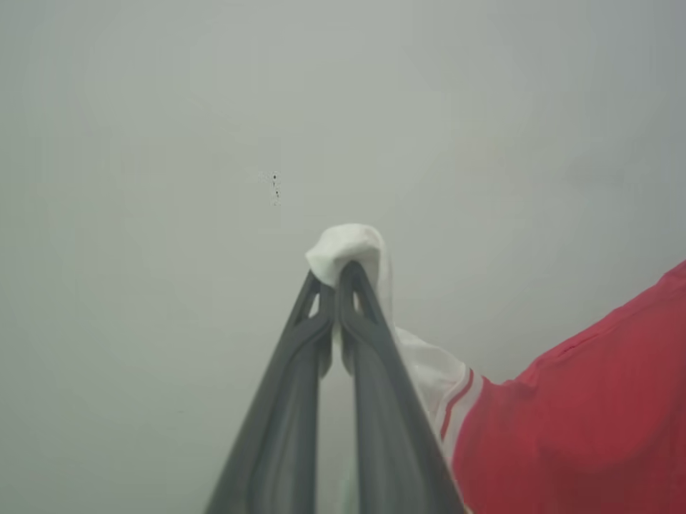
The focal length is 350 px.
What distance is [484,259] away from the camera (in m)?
0.63

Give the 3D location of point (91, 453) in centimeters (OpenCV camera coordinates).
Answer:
(-37.4, 29.3, 51.5)

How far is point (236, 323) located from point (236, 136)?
0.29 m

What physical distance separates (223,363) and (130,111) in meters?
0.41

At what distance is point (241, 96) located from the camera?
1.794ft

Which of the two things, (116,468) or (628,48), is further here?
(628,48)

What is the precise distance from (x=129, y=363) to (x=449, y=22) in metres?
0.75

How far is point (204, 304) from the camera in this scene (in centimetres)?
54.4

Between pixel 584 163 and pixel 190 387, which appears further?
pixel 584 163

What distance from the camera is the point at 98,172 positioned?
1.657ft

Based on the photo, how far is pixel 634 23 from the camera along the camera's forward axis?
0.59 meters

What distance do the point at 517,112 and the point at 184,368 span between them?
0.70 metres

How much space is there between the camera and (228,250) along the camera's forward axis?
1.805ft

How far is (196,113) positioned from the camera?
53.3 cm

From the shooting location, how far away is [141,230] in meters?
0.52

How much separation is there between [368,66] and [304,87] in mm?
113

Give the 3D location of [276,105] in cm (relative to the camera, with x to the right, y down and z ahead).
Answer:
(-10.7, -24.6, 55.9)

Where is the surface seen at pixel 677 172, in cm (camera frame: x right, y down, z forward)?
(64.7, -16.3, 63.4)

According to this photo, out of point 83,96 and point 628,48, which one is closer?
point 83,96

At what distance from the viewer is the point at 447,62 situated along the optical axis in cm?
57.8

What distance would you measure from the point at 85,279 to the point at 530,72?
2.612 feet
